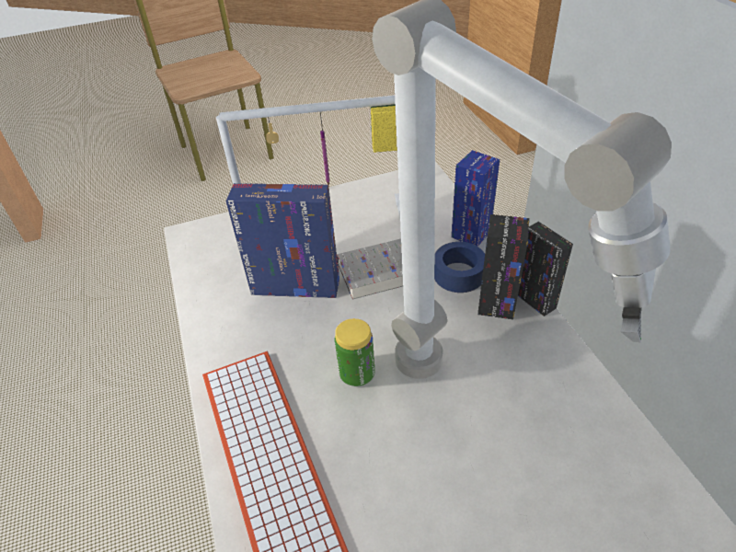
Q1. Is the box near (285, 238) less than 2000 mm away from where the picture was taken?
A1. Yep.

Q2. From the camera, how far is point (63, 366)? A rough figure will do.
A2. The distance from the camera to point (63, 366) is 2174 mm.

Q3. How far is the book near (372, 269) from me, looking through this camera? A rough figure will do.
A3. The book near (372, 269) appears at a camera distance of 1264 mm.

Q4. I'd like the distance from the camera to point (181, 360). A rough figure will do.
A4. Point (181, 360) has a depth from the camera of 2169 mm.

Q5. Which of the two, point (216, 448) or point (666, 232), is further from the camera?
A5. Ranking point (216, 448) and point (666, 232) by depth, the farther comes out as point (216, 448).

